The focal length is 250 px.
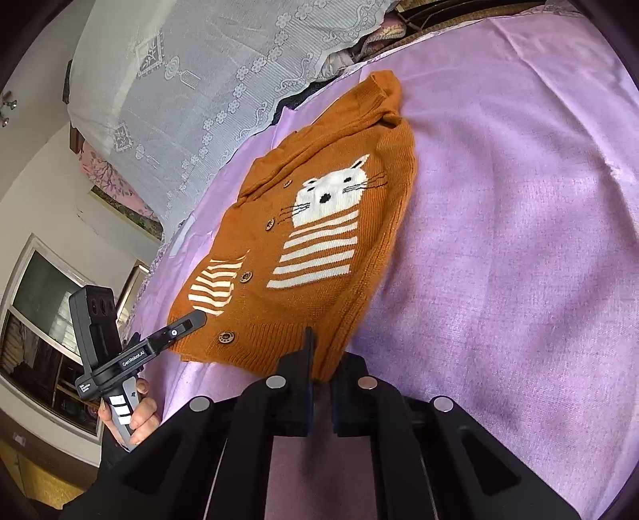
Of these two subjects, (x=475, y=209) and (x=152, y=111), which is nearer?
(x=475, y=209)

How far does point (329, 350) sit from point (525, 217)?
10.6 cm

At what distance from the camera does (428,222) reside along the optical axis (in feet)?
0.39

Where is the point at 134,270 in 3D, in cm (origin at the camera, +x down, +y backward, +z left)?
(-1.7, -145.3, 139.6)

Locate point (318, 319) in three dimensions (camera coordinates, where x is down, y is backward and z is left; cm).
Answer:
(2.5, -13.1, 0.1)

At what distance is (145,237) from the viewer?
1.57 m

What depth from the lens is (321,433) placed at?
101 mm

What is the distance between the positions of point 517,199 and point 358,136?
183 millimetres

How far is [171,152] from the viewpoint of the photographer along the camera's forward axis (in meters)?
0.77

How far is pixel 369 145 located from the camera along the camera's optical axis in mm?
205

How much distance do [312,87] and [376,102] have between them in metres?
0.46

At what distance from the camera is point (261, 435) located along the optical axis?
54mm

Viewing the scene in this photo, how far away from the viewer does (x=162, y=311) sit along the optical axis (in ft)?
1.38

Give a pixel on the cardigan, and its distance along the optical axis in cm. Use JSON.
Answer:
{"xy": [319, 223], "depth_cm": 18.2}

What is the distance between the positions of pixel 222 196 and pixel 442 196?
0.53m

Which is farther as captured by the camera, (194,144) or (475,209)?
(194,144)

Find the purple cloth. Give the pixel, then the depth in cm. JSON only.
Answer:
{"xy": [519, 239], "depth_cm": 8.0}

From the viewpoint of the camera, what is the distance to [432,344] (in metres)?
0.09

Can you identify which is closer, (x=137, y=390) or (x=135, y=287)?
(x=137, y=390)
